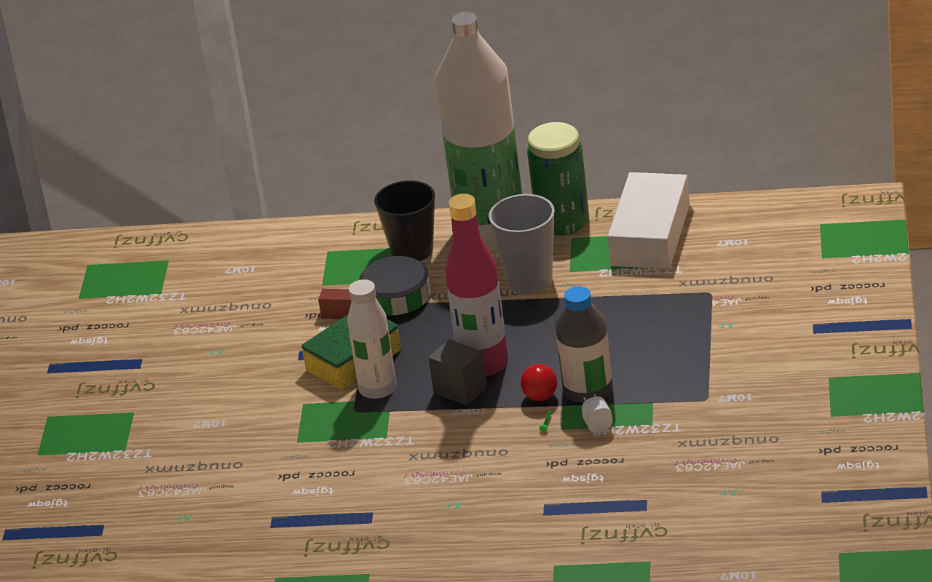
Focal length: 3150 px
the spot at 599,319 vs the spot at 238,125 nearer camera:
the spot at 599,319
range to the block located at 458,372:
12.0 feet
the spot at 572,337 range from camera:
11.8 feet
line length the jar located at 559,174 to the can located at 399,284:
0.8 feet
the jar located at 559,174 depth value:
12.7 feet
